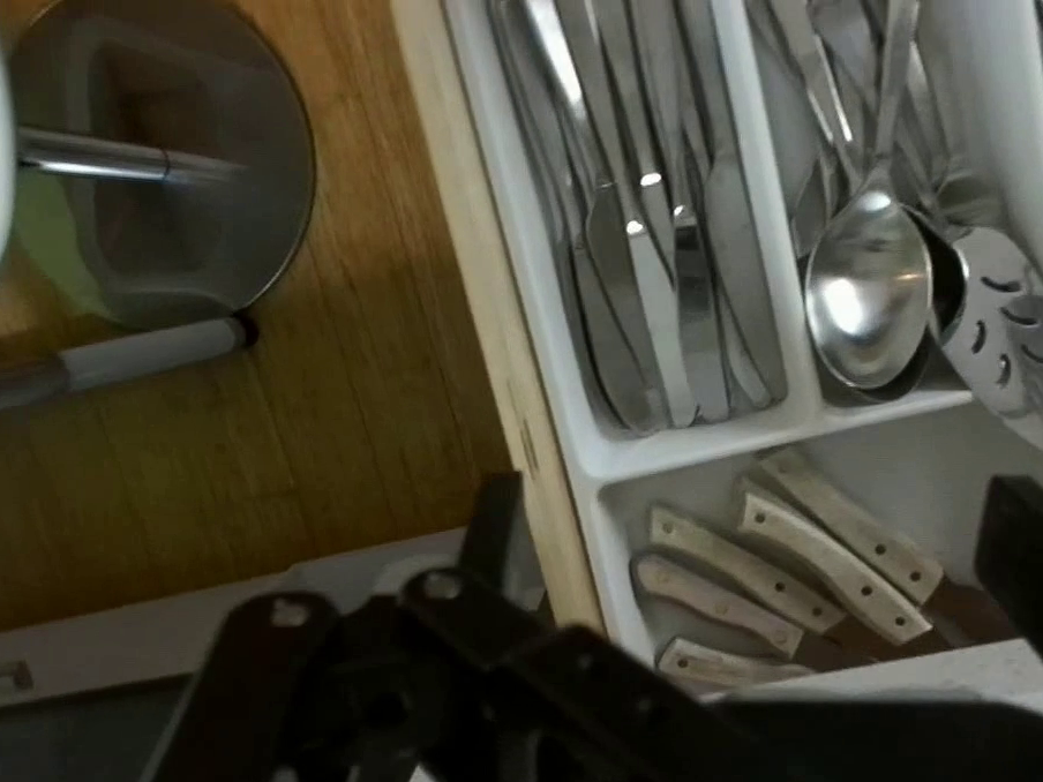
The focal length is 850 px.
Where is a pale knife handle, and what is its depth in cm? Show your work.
Pixel: (678, 534)
Endpoints: (650, 519), (837, 623)
Size in the image = √((837 − 650)² + (623 − 519)²) = 214 px
Physical size ≈ 11.1 cm
Distance from the camera = focal length × physical size ÷ size in the image = 850 × 11.1 ÷ 214 = 44.1 cm
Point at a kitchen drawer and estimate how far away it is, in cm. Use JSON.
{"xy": [914, 451], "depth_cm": 42.6}
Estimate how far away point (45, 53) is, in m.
1.160
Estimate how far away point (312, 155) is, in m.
1.160
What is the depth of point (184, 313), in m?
1.213
